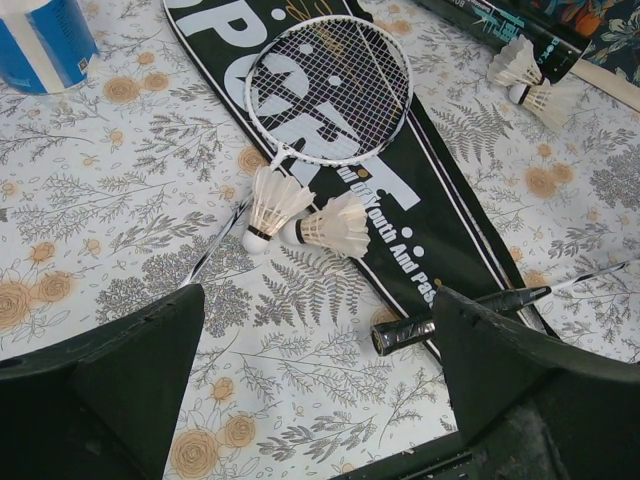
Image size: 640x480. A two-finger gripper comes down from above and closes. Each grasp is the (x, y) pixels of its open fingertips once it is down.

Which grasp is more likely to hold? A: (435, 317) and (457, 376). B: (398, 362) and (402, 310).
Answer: B

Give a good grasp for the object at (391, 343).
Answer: [[388, 313], [404, 360]]

